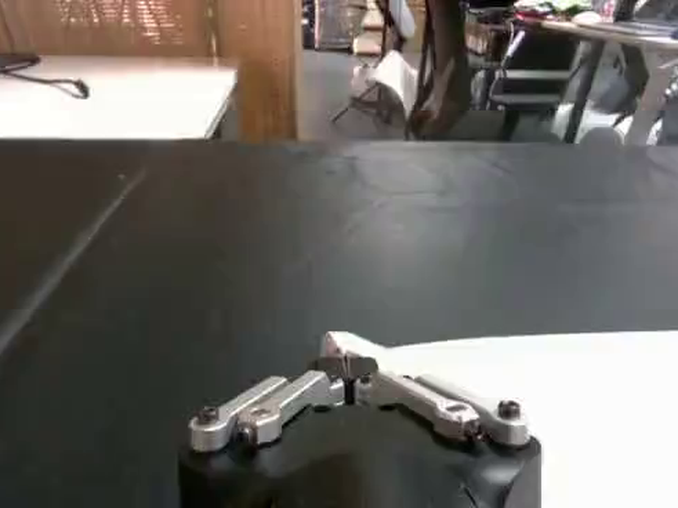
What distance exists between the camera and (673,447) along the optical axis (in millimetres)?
200

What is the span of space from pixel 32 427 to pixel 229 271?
0.491 ft

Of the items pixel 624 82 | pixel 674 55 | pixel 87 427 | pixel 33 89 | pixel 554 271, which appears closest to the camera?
pixel 87 427

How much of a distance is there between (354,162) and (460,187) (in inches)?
4.69

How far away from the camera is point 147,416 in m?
0.218

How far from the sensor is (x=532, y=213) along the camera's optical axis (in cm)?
40.7

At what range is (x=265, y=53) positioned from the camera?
1.002 m

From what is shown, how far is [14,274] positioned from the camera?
0.312 meters

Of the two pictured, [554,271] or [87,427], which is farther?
[554,271]

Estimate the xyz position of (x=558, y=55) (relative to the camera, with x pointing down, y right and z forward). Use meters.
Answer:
(-1.478, 1.634, 3.433)

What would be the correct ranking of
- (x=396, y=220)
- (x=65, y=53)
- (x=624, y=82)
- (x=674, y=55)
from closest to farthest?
(x=396, y=220) → (x=65, y=53) → (x=674, y=55) → (x=624, y=82)

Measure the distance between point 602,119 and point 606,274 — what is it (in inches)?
112.72

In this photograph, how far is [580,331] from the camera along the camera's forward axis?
27.8cm

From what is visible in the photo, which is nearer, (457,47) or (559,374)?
(559,374)

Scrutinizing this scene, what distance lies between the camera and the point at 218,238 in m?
0.360

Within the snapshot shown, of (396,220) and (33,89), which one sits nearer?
(396,220)

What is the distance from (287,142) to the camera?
54.8 cm

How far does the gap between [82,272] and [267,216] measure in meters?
0.150

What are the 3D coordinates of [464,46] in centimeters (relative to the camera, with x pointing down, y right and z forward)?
(-68.5, 41.2, 150.9)

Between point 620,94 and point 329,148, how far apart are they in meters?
2.936

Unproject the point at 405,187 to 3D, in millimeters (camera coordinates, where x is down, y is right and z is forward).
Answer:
(-65, 64, 446)

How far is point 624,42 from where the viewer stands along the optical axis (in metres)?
1.534

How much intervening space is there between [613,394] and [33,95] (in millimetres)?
900
